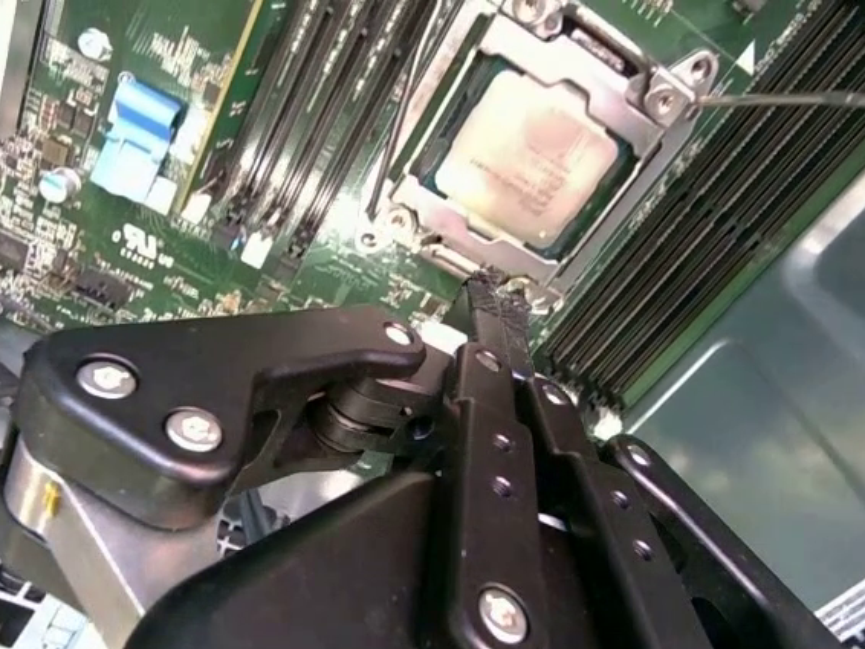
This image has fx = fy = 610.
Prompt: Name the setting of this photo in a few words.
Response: Inside an open computer, over its motherboard

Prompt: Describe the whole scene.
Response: A black mechanical gripper reaches over a green circuit board, its tips near a metal-framed processor socket holding a silvery chip. Rows of long dark slots run along both sides of the socket, and thin metal levers extend from its frame. A blue piece sits on the left, and a smooth grey metal surface is visible on the right.

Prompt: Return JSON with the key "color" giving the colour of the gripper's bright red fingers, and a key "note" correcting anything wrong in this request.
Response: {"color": "black", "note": "The gripper's fingers are black, not bright red."}

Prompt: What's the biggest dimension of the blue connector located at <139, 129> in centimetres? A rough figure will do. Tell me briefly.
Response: A ruler laid along the blue connector located at <139, 129> would read about 3 cm.

